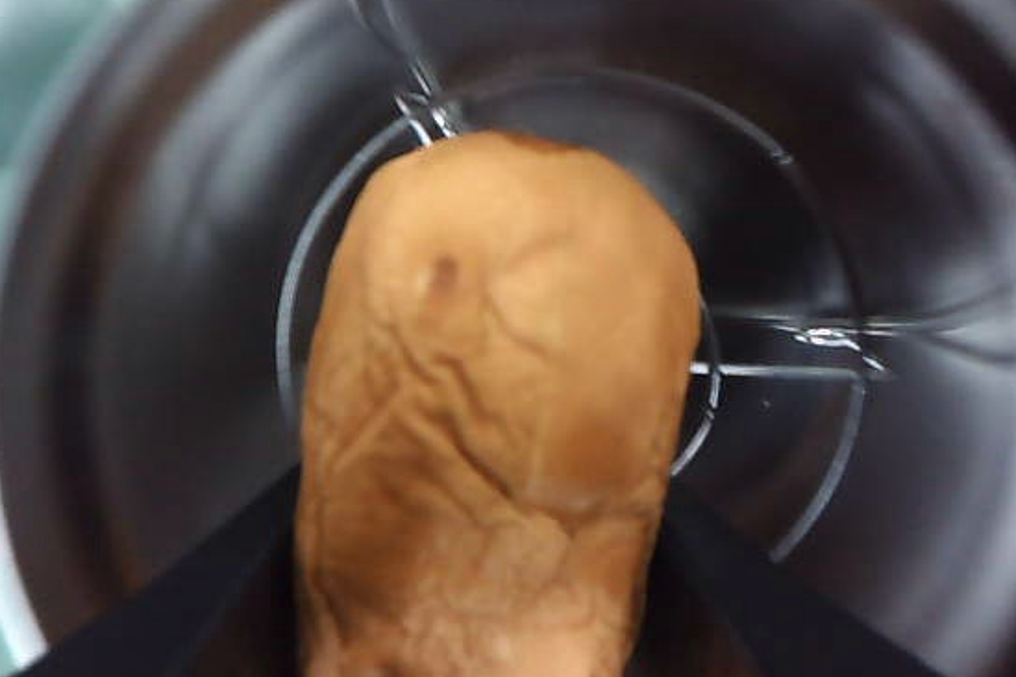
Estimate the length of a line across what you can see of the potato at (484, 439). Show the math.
Actual span ~ 3.9 cm
Edges: (302, 419), (672, 460)
Span in pixels = sqrt((672 - 302)**2 + (460 - 419)**2) = 372 px
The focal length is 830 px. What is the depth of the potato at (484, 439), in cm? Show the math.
Depth = focal length * actual span / span in pixels = 830 * 3.9 / 372 = 8.7 cm
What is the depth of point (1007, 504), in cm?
14.1
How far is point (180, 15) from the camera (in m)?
0.135
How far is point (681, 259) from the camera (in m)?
0.090
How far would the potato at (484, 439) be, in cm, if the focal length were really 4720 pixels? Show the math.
Depth = focal length * actual span / span in pixels = 4720 * 3.9 / 372 = 49.5 cm
